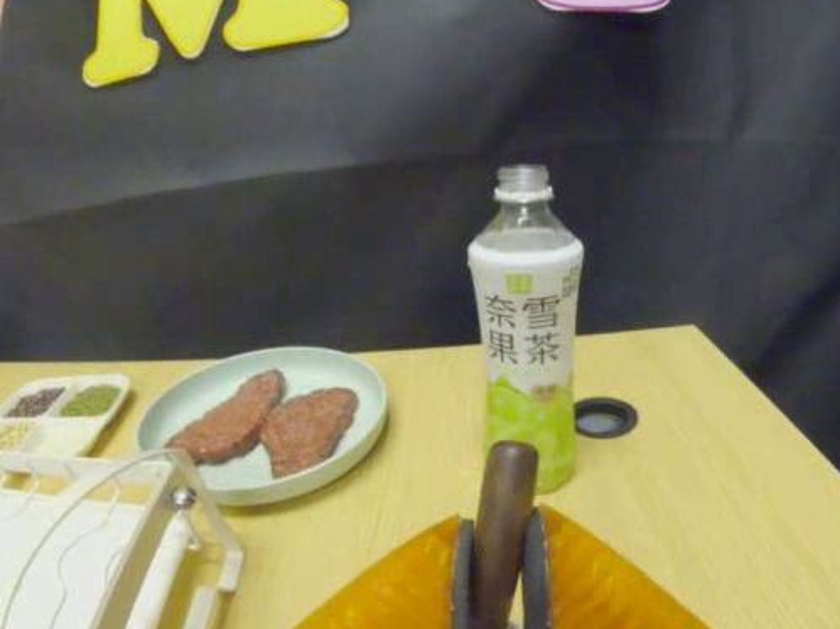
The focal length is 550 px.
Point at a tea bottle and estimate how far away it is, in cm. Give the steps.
Location: (528, 324)
Opposite edges: (479, 327), (576, 327)
Span in the image = 576 - 479 = 97 px
True span: about 4.9 cm
Depth = focal length * true span / span in the image = 550 * 4.9 / 97 = 27.8 cm
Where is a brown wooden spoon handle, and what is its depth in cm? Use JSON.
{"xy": [503, 511], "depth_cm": 13.0}
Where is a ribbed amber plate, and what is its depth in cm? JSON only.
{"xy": [608, 604], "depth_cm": 9.5}
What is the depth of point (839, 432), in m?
0.757
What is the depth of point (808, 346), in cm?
71.3
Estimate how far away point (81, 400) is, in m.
0.417
